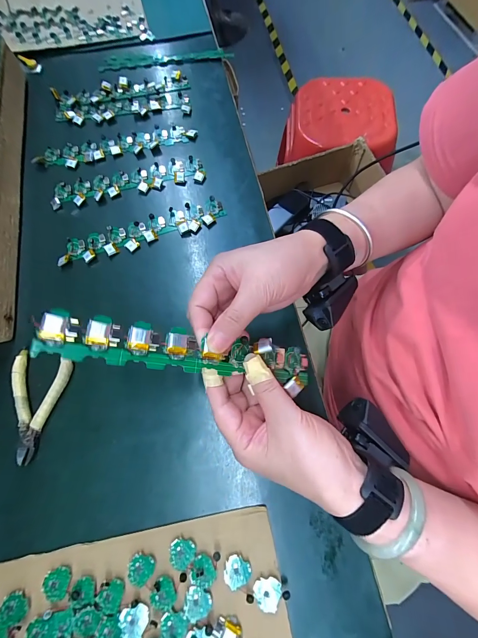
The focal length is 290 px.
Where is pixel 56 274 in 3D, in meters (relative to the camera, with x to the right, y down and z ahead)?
(-0.245, -0.059, 0.389)

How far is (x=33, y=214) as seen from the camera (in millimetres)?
420

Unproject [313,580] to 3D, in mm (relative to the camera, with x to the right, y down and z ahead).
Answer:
(71, 249, 276)

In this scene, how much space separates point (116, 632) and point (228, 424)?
213mm

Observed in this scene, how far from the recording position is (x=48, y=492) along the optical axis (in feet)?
0.977

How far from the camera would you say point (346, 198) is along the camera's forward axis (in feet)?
2.071

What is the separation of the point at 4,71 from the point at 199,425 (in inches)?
24.49

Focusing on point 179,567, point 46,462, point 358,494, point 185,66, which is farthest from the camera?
point 185,66

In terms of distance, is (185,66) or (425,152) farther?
(185,66)

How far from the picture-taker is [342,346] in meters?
0.403

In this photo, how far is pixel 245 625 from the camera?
259mm

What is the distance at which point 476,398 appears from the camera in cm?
21.9

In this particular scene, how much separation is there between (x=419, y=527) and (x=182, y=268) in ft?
1.149

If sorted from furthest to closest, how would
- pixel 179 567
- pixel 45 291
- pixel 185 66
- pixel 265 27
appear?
pixel 265 27 > pixel 185 66 > pixel 45 291 > pixel 179 567

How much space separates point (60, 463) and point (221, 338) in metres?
0.235

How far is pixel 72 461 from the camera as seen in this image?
1.007ft

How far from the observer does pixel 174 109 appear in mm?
488

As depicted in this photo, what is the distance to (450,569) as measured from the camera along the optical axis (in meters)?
0.218

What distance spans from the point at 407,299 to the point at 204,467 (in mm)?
270

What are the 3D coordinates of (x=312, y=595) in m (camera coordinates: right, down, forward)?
(0.070, 0.259, 0.273)

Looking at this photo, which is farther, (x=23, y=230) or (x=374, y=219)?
(x=23, y=230)

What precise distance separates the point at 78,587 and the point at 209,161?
532 millimetres
